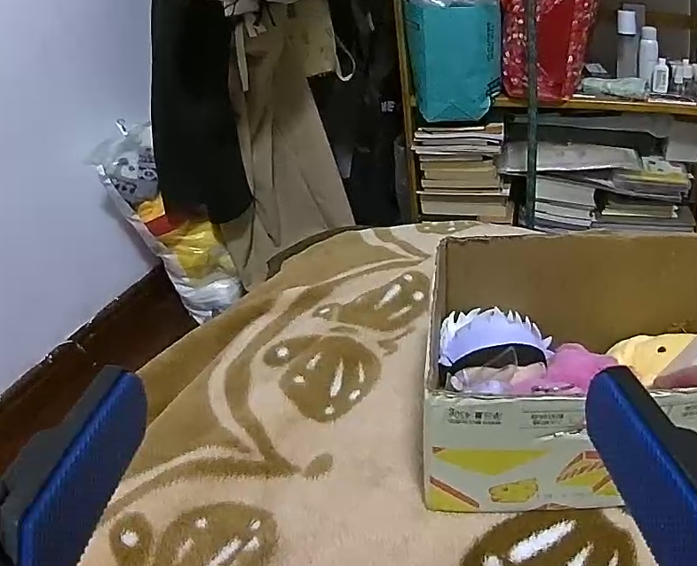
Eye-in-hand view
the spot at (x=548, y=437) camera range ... 25 centimeters
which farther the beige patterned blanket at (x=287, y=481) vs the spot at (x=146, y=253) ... the spot at (x=146, y=253)
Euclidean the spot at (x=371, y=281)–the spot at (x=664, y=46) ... 103 centimeters
